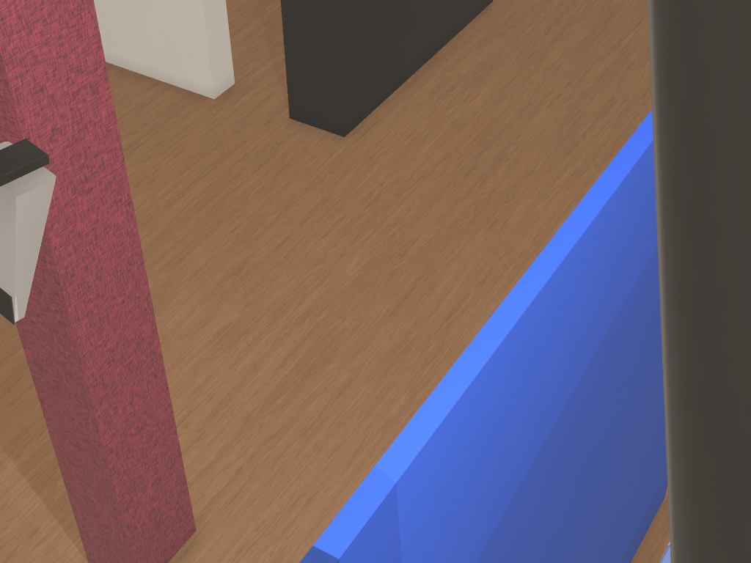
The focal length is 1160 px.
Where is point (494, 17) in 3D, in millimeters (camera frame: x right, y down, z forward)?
(344, -763, 3355)

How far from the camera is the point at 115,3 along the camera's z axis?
9.945ft

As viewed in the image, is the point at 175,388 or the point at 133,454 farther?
the point at 175,388

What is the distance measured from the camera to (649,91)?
305.0 centimetres

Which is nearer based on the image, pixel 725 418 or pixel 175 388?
pixel 725 418

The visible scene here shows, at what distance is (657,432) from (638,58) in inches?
67.01

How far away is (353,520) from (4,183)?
1.107 feet

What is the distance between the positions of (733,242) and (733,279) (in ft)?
0.04

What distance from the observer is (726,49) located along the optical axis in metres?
0.29

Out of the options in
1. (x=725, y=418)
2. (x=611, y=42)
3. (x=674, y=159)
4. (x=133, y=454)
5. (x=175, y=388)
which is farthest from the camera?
(x=611, y=42)

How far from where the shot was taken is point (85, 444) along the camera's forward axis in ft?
5.60

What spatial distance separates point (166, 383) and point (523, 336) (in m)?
0.95

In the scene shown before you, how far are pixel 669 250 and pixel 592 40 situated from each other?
3.02 meters

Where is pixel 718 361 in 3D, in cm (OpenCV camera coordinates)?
(10.5, 2.4, 35.6)

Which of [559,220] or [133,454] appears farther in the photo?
[559,220]

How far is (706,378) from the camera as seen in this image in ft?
1.19

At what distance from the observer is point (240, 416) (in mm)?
2220

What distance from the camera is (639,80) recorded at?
309.1cm

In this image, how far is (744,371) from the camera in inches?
13.80

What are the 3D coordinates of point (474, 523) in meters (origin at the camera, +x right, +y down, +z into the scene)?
(0.084, 0.207, 0.994)

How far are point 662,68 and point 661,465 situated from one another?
164.4cm

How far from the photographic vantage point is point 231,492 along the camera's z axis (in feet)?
6.83

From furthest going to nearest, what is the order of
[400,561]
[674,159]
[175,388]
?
[175,388], [400,561], [674,159]
